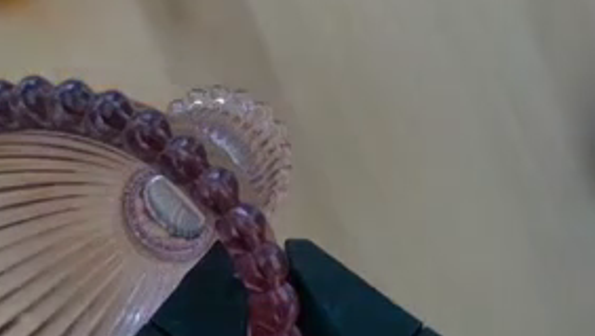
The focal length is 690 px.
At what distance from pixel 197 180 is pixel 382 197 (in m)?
0.138

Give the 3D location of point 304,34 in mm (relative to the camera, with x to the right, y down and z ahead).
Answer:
(2, -41, 213)

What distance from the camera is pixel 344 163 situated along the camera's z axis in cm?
21.9

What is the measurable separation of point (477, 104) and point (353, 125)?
0.039 meters

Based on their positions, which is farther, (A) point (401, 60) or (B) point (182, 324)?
(A) point (401, 60)

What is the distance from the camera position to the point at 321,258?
99 mm

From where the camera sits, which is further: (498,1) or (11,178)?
(498,1)

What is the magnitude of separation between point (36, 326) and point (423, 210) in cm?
13.6

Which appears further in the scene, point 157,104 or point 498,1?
point 157,104

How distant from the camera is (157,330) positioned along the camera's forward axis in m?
0.072

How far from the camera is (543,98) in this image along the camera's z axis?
22.4 centimetres

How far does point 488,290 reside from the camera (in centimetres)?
22.9

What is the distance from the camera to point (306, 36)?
0.699ft

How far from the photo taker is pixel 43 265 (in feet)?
0.400

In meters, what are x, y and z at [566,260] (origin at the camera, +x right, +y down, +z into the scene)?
(0.084, 0.029, 0.230)

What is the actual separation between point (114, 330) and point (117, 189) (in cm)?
2.6

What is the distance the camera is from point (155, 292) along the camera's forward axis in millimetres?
128

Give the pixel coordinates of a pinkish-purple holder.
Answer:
(68, 265)
